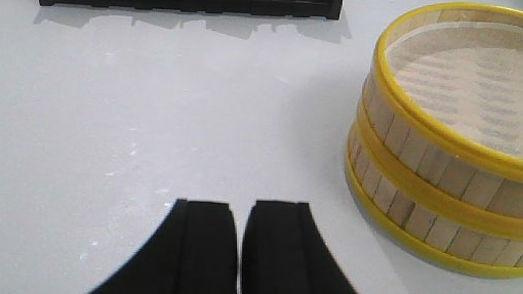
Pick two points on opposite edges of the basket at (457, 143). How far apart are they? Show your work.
Physical size ≈ 23.1 cm
Opposite edges: (456, 3), (456, 269)
Size in pixels = 269 − 3 = 266 px
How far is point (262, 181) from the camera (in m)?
0.475
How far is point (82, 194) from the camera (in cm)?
45.2
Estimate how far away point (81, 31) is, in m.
0.634
